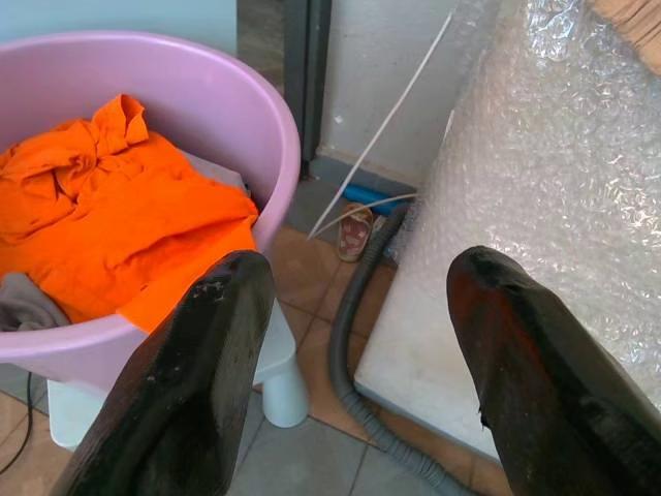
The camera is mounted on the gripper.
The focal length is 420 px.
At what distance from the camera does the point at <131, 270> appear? 0.305 meters, roughly.
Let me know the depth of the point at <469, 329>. Depth: 0.093 meters.
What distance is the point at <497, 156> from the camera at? Its depth is about 0.267 meters.
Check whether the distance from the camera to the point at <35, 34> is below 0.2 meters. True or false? false
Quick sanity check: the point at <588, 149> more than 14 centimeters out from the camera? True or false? true
